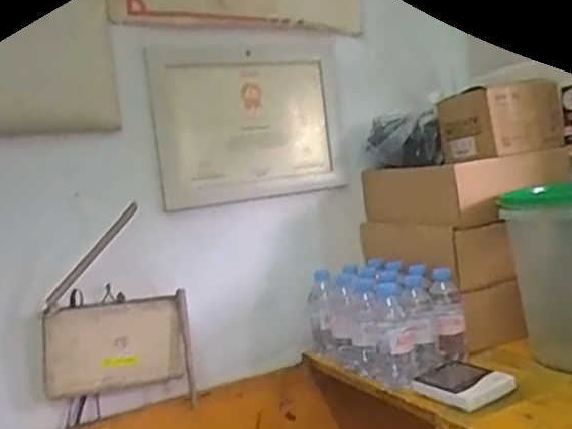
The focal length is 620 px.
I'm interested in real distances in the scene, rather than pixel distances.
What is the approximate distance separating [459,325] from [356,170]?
0.369 m

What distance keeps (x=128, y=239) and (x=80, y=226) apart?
13.8 cm

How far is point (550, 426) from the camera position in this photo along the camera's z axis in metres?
0.696

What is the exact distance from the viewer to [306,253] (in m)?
1.134

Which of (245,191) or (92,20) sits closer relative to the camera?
(92,20)

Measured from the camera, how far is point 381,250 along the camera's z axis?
3.662 ft

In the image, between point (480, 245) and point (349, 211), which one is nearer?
point (480, 245)

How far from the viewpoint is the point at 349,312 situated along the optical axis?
94.3cm

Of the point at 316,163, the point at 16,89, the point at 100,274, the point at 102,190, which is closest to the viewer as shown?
the point at 16,89

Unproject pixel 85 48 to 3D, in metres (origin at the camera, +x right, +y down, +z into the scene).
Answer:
(-0.301, -0.249, 0.924)

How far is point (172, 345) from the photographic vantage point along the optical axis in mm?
950

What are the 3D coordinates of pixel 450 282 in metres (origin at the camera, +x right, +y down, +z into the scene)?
(0.251, 0.104, 0.939)

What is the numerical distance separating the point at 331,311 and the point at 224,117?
0.365m

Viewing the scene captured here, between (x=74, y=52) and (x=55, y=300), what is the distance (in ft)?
1.174

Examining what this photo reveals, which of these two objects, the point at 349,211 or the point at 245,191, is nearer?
the point at 245,191

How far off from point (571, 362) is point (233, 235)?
559 mm

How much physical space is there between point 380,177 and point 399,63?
23.6 centimetres

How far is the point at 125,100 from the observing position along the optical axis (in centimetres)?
94.3

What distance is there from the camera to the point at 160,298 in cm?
95.3

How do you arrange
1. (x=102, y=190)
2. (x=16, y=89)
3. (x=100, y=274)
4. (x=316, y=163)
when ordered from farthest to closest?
1. (x=316, y=163)
2. (x=102, y=190)
3. (x=100, y=274)
4. (x=16, y=89)

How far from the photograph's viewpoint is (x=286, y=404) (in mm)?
1031

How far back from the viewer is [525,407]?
74.6cm

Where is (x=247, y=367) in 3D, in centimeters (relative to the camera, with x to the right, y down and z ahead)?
(-6.8, 27.3, 109.8)
